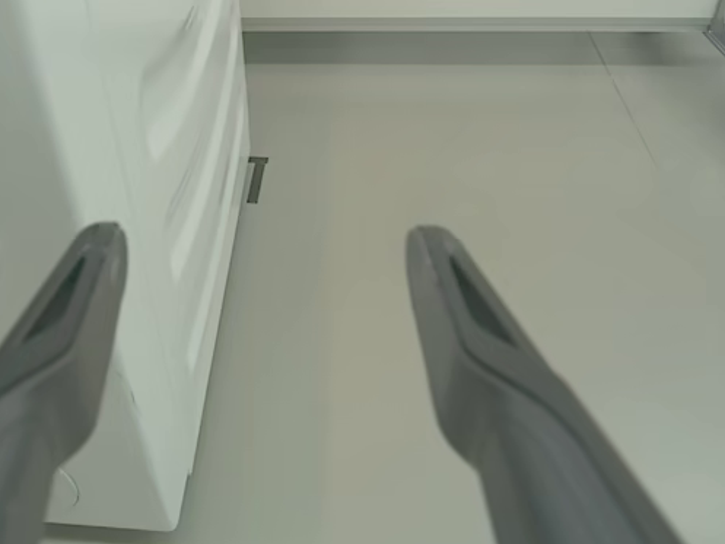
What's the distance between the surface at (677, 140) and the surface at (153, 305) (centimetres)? 73.4
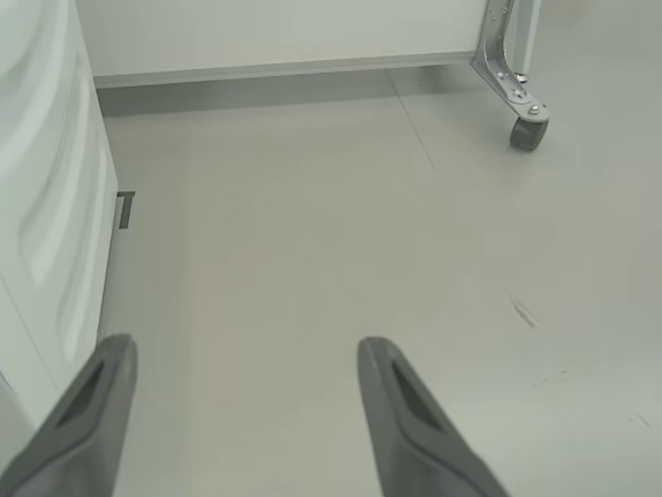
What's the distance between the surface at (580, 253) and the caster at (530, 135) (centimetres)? 24.7
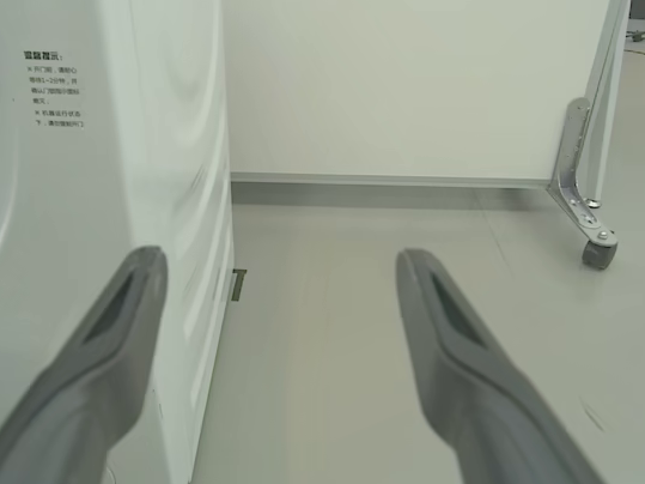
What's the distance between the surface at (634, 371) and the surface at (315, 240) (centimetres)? 53.5
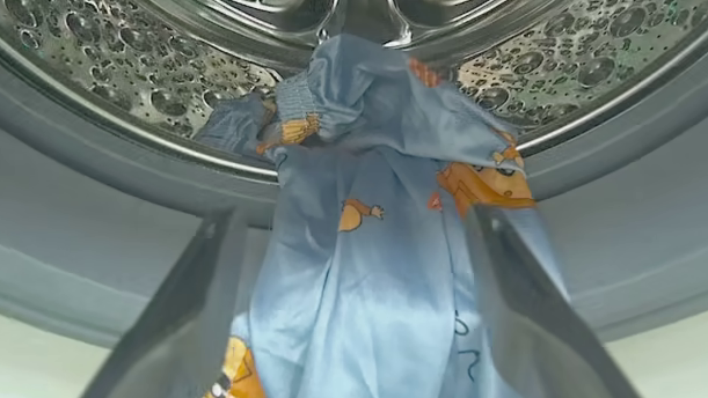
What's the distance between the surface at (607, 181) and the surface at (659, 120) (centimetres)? 2.6
